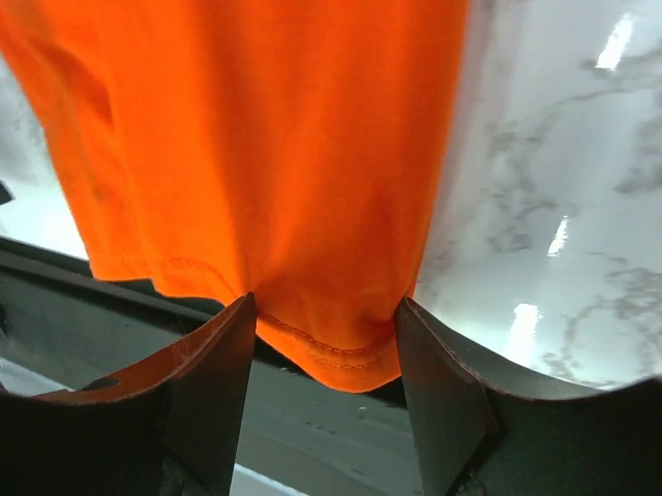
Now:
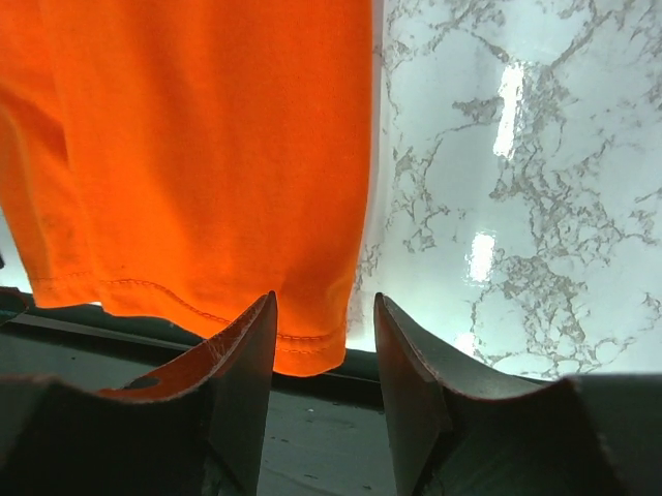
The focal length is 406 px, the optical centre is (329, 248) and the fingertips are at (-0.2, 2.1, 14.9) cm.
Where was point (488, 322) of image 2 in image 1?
[589, 343]
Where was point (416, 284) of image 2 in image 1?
[497, 290]
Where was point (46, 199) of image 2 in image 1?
[97, 170]
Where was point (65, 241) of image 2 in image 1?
[117, 214]
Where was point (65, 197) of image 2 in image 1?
[114, 168]
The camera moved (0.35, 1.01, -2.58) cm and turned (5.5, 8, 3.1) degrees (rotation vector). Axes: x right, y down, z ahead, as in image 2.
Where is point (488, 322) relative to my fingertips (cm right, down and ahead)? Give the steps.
In image 1: (589, 343)
Lens distortion: small
With the camera's turn undone = (589, 343) rotated by (-5.5, -8, -3.1) degrees = (526, 364)
Shift in y = 364 - 322 = 42 px
Pixels from centre = 364 - 248 = 116 px
Depth = (focal length · move down - pixels from centre · move ahead) / shift = (406 · 1.01 - 116 · (-2.58)) / 42 = (410.06 - (-299.28)) / 42 = 709.34 / 42 = 16.9 cm
Right of the camera = (x - centre x) · depth / focal length = (488 - 329) · 16.9 / 406 = 6.6 cm
Down from the camera = (y - centre y) · depth / focal length = (322 - 248) · 16.9 / 406 = 3.1 cm
From the fingertips = (right, down, depth) - fingertips = (6.6, 3.1, 16.9) - (-0.2, 2.1, 14.9) = (6.8, 1.0, 2.0) cm
Would the fingertips close on that exact spot? no
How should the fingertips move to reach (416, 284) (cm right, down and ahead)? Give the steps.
In image 1: (497, 290)
Lens distortion: small
With the camera's turn undone = (497, 290) rotated by (-5.5, -8, -3.1) degrees = (439, 320)
Shift in y = 320 - 284 = 36 px
Pixels from centre = 320 - 248 = 72 px
Depth = (focal length · move down - pixels from centre · move ahead) / shift = (406 · 1.01 - 72 · (-2.58)) / 36 = (410.06 - (-185.76)) / 36 = 595.82 / 36 = 16.6 cm
Right of the camera = (x - centre x) · depth / focal length = (416 - 329) · 16.6 / 406 = 3.6 cm
Down from the camera = (y - centre y) · depth / focal length = (284 - 248) · 16.6 / 406 = 1.5 cm
From the fingertips = (right, down, depth) - fingertips = (3.6, 1.5, 16.6) - (-0.2, 2.1, 14.9) = (3.8, -0.6, 1.7) cm
Would the fingertips close on that exact spot? no
